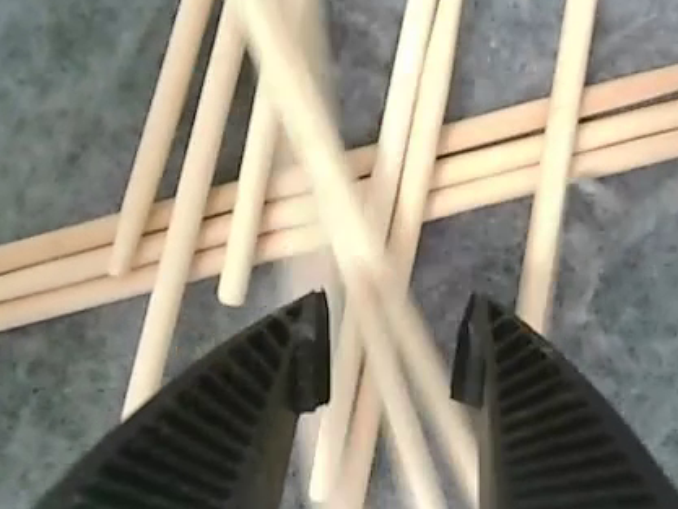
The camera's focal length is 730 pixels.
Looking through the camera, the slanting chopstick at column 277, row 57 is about 0.14 m away.
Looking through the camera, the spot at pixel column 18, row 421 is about 0.16 m away.
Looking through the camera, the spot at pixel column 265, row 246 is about 0.15 m away.
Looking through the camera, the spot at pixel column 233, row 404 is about 0.10 m away.
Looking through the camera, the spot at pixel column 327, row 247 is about 0.15 m away.
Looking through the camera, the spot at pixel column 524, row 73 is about 0.15 m away.
